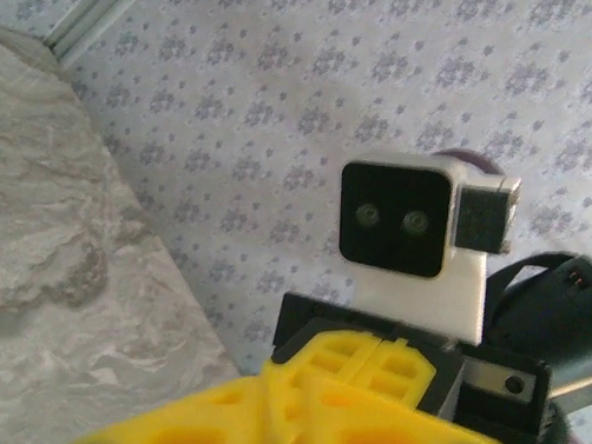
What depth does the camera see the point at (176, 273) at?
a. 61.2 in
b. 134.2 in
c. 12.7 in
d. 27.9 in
d
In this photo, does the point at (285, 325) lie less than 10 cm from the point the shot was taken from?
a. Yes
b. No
b
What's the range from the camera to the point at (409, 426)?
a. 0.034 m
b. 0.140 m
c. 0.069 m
c
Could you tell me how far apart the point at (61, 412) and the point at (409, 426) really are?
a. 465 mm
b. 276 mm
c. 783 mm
a
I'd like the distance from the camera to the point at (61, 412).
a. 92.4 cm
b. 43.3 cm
b
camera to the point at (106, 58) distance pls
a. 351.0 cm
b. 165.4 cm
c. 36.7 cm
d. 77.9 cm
d
